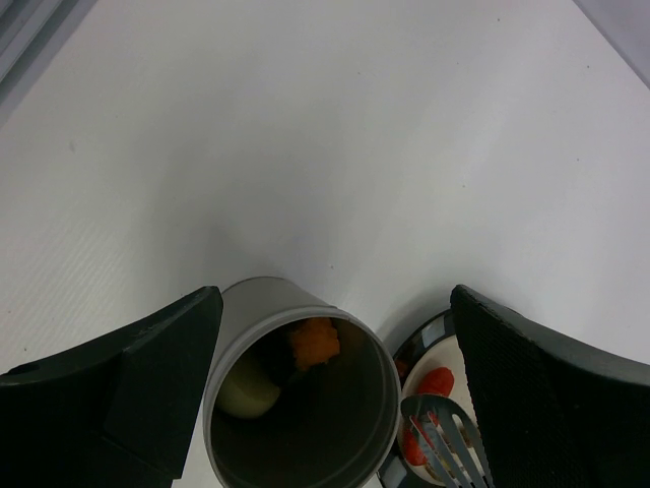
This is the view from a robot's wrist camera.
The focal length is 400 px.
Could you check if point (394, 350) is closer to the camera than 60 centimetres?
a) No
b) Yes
b) Yes
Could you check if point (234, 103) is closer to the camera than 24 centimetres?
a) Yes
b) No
b) No
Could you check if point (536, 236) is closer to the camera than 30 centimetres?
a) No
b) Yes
a) No
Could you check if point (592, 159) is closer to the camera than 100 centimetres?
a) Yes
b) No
a) Yes
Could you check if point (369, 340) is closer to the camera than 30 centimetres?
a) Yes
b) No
a) Yes
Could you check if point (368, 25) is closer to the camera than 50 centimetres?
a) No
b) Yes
b) Yes
